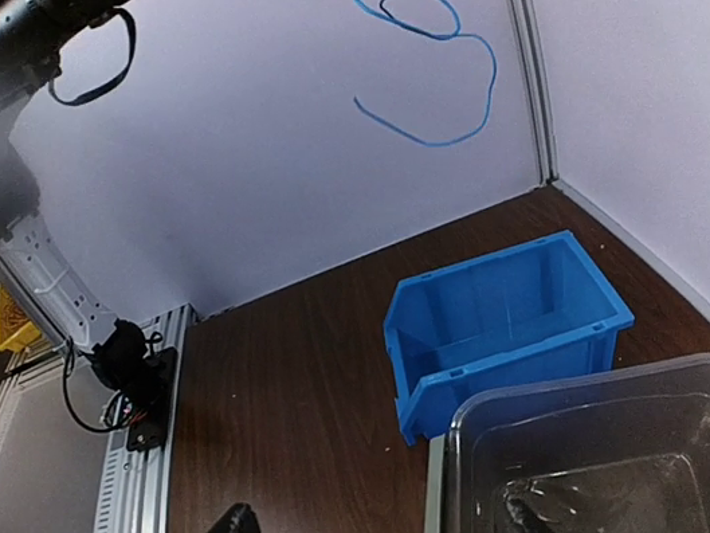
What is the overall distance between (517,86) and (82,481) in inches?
37.31

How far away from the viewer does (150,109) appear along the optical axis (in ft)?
2.037

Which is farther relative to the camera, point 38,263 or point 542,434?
point 38,263

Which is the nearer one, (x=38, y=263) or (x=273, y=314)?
(x=38, y=263)

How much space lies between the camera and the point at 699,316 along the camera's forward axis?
17.51 inches

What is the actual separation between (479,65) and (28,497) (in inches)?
40.51

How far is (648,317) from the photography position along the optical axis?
0.476m

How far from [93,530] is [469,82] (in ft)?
2.881

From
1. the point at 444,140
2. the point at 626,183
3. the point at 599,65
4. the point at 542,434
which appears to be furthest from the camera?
the point at 444,140

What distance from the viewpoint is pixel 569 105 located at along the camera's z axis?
65.0cm

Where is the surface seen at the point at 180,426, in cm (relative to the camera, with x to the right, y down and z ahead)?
(-24.8, 22.3, 58.5)

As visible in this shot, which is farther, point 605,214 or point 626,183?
point 605,214

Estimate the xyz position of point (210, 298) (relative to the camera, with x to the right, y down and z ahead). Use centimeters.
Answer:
(-27.0, 5.9, 81.9)

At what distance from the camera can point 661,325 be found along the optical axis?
1.511 feet

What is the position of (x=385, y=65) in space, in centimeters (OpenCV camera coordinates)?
(4.6, -31.1, 65.8)

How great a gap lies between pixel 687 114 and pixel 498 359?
0.358 m

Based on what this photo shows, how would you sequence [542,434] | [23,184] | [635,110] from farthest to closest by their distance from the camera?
[635,110] > [23,184] > [542,434]

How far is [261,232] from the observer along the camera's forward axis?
77.0cm

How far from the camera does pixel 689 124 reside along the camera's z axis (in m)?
0.403

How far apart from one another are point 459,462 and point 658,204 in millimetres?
466

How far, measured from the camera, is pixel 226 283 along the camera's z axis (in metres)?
0.810

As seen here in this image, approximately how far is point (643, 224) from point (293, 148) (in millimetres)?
548

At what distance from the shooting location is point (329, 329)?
649 millimetres
